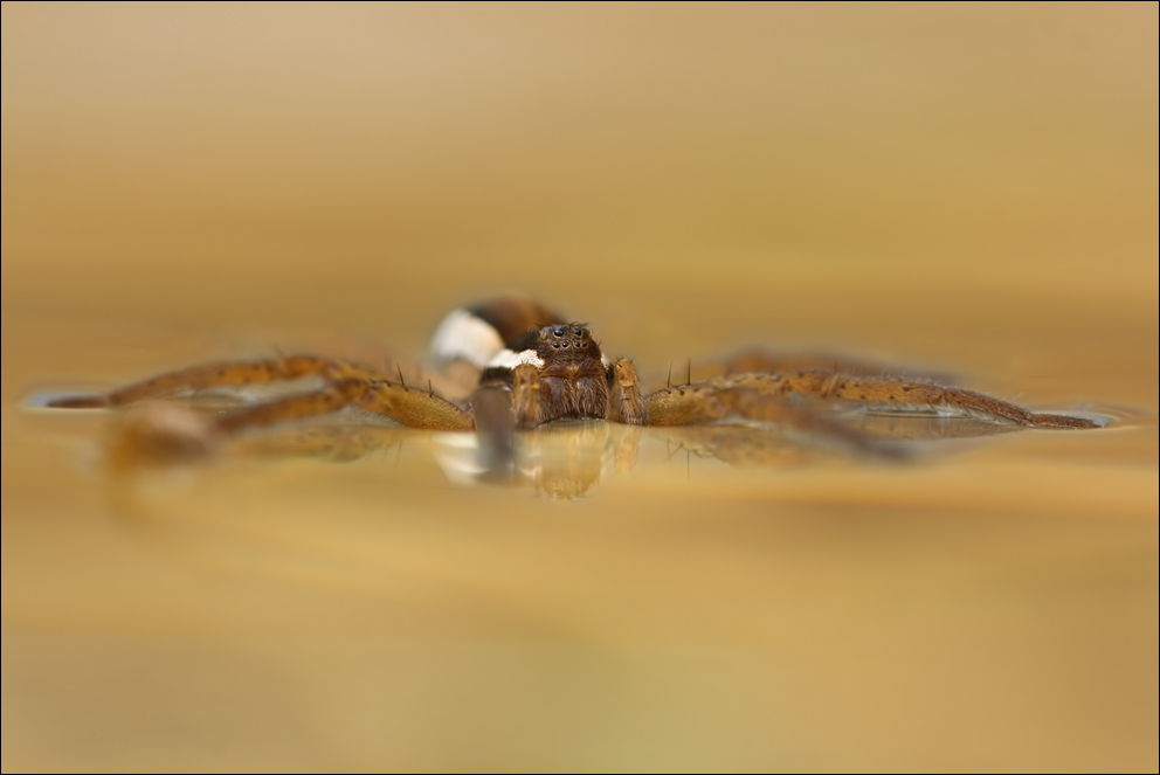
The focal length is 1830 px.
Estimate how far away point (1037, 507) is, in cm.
7.3
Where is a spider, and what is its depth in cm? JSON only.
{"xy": [546, 386], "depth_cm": 8.5}
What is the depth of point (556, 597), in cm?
6.8
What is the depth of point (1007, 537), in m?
0.071
